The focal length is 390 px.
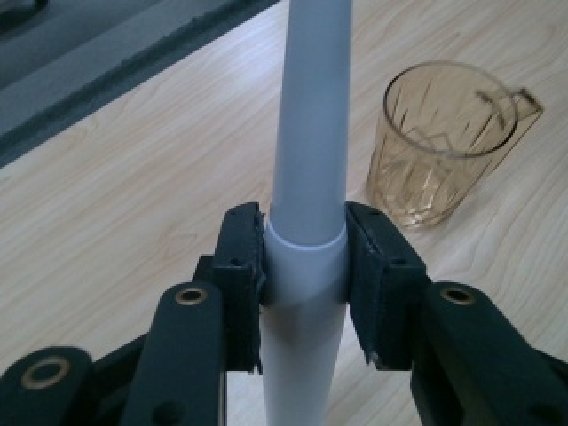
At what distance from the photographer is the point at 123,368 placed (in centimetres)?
6.4

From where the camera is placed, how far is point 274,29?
1.423ft

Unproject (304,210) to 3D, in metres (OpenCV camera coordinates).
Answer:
(0.004, -0.001, 0.086)

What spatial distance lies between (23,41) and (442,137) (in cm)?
166.9

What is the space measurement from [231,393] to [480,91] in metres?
0.258

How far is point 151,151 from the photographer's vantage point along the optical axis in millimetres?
356

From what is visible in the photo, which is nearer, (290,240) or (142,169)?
(290,240)

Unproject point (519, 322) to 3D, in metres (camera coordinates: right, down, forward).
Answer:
(0.160, 0.075, 0.271)

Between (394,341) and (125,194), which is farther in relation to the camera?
(125,194)

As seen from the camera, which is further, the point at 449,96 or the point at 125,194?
the point at 125,194

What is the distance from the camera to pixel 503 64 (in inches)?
15.34

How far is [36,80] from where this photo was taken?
1290 mm

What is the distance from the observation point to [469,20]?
426 mm

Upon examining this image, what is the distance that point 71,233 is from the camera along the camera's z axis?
317 mm

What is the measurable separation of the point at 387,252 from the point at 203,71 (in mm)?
378

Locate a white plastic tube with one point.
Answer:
[309,134]

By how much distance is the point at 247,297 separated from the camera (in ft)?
0.247

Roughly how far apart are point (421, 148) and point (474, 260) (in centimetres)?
12.0
